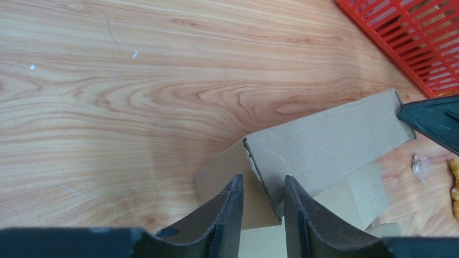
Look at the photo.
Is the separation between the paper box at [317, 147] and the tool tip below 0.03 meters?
nope
